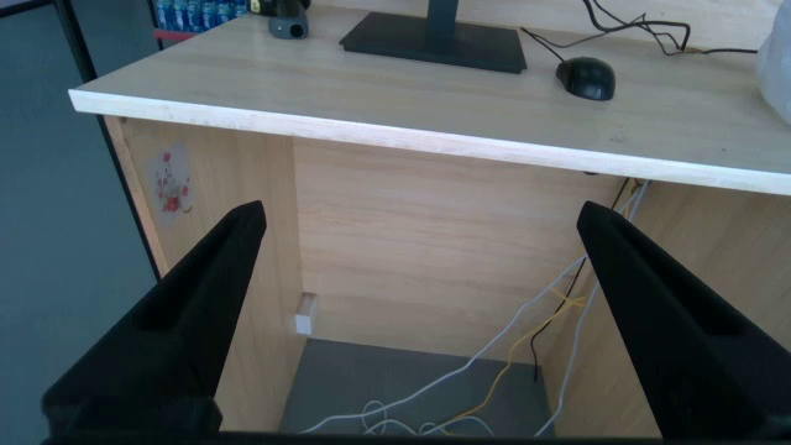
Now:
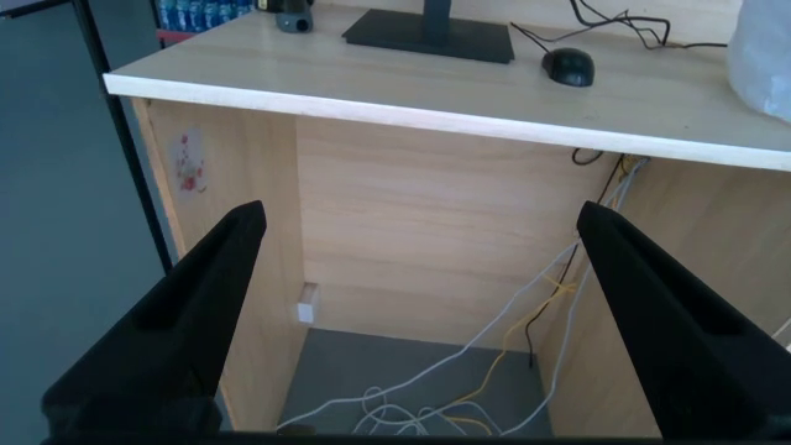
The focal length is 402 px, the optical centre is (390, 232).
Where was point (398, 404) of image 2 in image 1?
[399, 420]
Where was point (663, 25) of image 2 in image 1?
[682, 29]
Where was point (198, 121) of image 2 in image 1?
[183, 136]
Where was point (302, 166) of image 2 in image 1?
[299, 175]
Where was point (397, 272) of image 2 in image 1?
[398, 283]
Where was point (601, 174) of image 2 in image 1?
[612, 184]
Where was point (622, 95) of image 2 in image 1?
[646, 111]
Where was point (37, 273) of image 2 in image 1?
[29, 280]
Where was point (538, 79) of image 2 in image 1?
[552, 91]
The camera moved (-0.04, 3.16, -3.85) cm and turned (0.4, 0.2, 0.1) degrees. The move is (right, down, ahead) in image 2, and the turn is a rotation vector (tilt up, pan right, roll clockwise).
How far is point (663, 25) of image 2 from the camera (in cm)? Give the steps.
Match in image 1: (682, 29)
Lens distortion: too large to triangulate
Depth by eye: about 66.2 cm
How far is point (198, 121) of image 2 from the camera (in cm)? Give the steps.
Match in image 1: (183, 136)
Lens distortion: small
Corrected for the turn = (183, 136) rotated by (-0.4, -0.2, -0.1) degrees = (181, 139)
Parallax in y = 139 - 121 = 18 px
Pixels from centre = 139 - 232 = -93 px
Depth = (focal length * move down - pixels from centre * move ahead) / parallax = (402 * 3.16 - (-93) * (-3.85)) / 18 = (1270.32 - 358.05) / 18 = 912.27 / 18 = 50.7 cm
